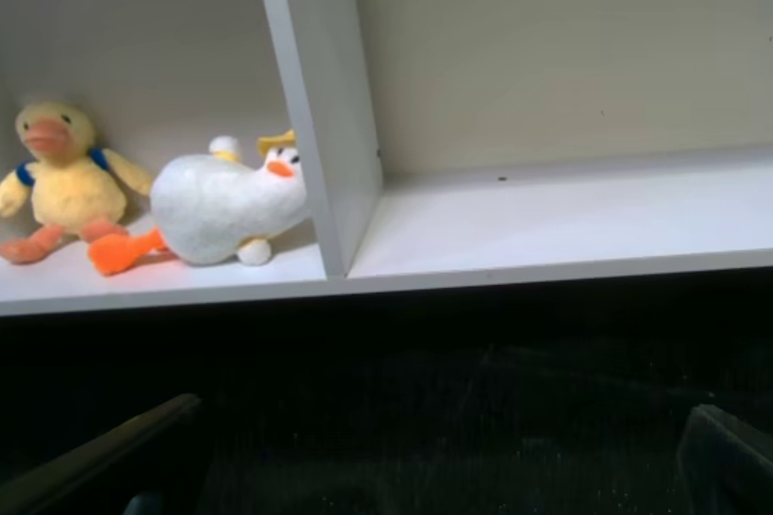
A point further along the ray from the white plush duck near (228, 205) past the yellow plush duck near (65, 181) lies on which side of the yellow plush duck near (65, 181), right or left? left
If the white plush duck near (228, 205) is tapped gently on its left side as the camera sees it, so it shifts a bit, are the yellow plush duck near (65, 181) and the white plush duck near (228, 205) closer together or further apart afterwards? further apart
